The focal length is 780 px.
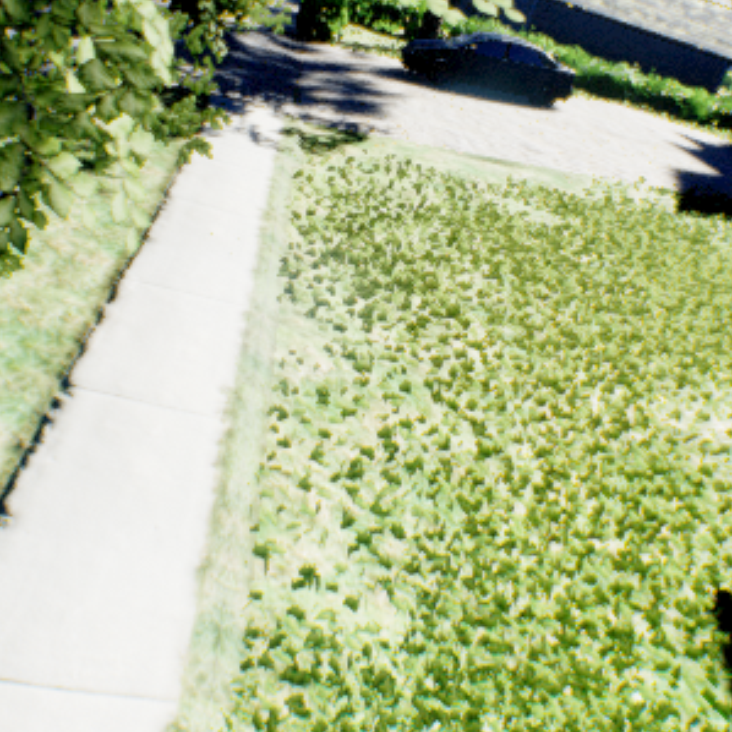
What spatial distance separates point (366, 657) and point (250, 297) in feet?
12.7

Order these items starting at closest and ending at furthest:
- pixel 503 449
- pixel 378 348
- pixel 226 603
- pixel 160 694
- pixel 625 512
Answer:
pixel 160 694 < pixel 226 603 < pixel 625 512 < pixel 503 449 < pixel 378 348

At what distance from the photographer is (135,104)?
1559mm

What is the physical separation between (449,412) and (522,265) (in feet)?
12.5

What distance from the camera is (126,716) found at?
13.3ft

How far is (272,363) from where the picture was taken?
7.04m

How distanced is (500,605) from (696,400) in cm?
400

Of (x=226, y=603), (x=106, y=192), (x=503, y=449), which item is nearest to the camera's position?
(x=226, y=603)

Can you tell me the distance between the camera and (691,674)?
5.35 meters

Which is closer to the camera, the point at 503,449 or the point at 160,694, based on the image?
the point at 160,694

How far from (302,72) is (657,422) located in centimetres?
1379

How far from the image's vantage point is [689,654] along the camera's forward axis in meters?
5.47

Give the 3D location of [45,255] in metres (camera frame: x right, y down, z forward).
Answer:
(-2.92, -1.03, 7.20)

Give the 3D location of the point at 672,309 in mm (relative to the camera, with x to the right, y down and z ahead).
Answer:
(3959, -750, 10042)

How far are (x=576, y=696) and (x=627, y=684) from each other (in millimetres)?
358

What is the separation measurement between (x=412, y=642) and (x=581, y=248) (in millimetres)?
7812

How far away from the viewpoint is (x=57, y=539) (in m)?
4.72

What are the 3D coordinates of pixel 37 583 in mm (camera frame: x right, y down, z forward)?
(-1694, 1078, 4463)

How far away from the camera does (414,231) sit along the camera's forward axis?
10945 mm

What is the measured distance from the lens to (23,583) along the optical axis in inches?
175

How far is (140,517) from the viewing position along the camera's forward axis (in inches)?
198

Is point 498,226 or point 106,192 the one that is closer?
point 106,192

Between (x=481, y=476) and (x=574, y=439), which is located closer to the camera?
(x=481, y=476)
